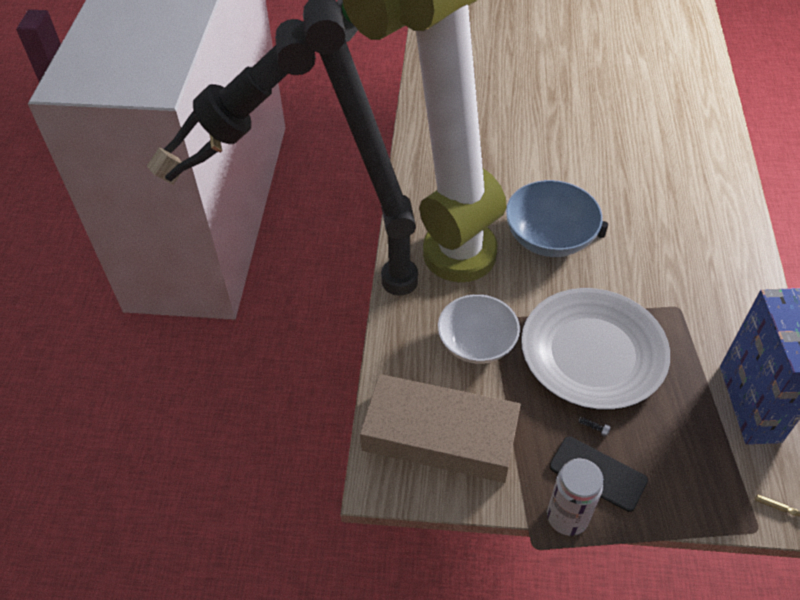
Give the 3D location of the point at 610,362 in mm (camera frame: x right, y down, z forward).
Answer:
(362, 108, 1428)

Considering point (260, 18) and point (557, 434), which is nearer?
point (557, 434)

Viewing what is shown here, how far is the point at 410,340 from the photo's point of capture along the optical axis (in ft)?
4.812

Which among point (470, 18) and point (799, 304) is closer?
point (799, 304)

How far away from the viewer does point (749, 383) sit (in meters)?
1.309

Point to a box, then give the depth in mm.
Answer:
(766, 367), 1247 mm

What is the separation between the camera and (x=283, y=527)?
1910mm

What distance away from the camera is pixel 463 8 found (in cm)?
120.3

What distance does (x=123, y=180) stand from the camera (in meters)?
1.880

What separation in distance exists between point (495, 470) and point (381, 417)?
0.195 metres

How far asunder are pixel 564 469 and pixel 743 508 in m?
0.322

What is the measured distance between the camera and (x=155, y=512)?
1.936 metres

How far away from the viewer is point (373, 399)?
1.329m

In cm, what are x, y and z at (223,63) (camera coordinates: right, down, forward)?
(-42.8, -57.4, 201.3)

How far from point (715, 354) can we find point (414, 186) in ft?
2.189

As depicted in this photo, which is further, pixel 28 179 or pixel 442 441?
pixel 28 179

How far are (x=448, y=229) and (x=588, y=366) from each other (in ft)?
1.108

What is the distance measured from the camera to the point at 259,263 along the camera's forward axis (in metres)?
2.402
